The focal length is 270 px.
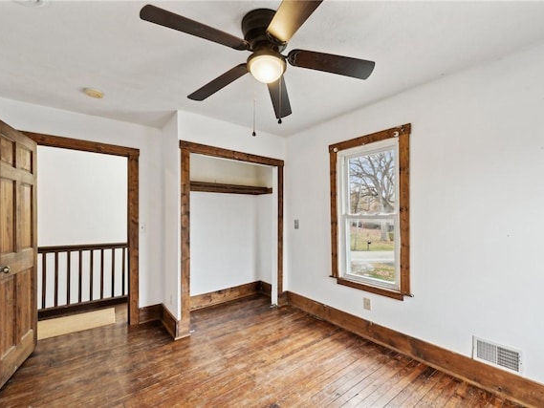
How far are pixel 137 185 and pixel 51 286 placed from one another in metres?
2.42

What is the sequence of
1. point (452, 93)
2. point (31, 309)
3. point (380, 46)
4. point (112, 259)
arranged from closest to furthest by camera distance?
point (380, 46), point (452, 93), point (31, 309), point (112, 259)

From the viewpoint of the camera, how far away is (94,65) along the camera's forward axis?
2.23 m

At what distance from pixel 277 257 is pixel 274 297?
0.62 metres

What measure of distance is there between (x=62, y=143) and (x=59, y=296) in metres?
2.72

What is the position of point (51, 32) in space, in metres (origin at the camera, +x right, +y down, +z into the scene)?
(-1.45, -1.13, 1.85)

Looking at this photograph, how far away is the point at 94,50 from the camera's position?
2026mm

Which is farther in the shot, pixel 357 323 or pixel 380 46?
pixel 357 323

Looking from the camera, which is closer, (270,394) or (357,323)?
(270,394)

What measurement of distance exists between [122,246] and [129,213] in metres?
1.23

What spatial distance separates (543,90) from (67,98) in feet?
13.8

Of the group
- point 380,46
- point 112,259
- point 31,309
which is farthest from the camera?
point 112,259

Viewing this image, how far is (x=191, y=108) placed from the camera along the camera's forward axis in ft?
10.3

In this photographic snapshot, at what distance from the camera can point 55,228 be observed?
4486 mm

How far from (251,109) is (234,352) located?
104 inches

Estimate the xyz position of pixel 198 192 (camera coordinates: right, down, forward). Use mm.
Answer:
(-1114, -175, 4164)

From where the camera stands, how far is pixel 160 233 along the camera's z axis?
12.3 ft

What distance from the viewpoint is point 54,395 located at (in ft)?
7.25

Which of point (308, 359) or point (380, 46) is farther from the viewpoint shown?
point (308, 359)

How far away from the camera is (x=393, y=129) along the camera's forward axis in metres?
2.73

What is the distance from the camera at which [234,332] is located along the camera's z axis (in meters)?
3.23

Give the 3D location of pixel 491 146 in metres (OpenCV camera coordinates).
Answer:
(1.78, -0.46, 2.08)

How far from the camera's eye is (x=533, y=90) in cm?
188
